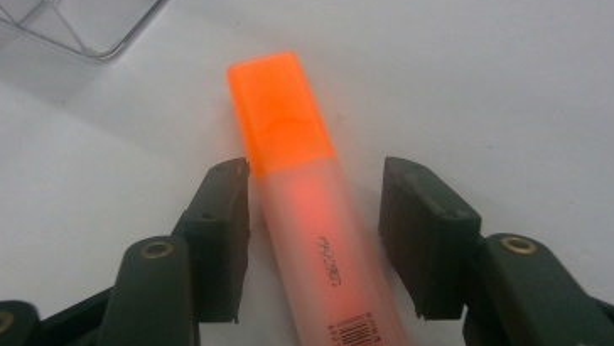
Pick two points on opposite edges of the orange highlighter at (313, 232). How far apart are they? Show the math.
Physical size ≈ 2.3 cm
Edges: (273, 246), (358, 217)
Apparent size = √((358 − 273)² + (246 − 217)²) = 90 px
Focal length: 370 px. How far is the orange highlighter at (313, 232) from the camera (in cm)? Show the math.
Distance = focal length × physical size ÷ apparent size = 370 × 2.3 ÷ 90 = 9.5 cm
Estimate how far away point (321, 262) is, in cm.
9.0
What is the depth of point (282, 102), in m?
0.11
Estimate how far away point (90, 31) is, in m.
0.14
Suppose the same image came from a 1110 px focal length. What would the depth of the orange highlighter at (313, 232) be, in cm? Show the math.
Distance = focal length × physical size ÷ apparent size = 1110 × 2.3 ÷ 90 = 28.4 cm
